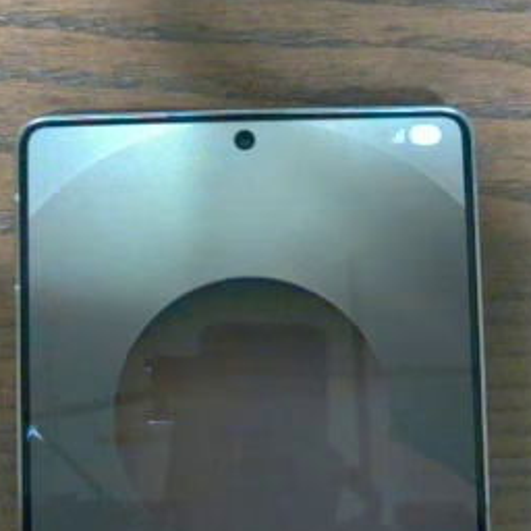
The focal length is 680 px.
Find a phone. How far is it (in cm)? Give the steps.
Position in the image: (256, 467)
Endpoints: (20, 432), (484, 421)
Size in the image = √((484 − 20)² + (432 − 421)²) = 464 px
Real size ≈ 7.7 cm
Distance from the camera = focal length × real size ÷ size in the image = 680 × 7.7 ÷ 464 = 11.3 cm
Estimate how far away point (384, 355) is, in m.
0.112
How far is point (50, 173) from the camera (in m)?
0.111
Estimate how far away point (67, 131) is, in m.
0.111
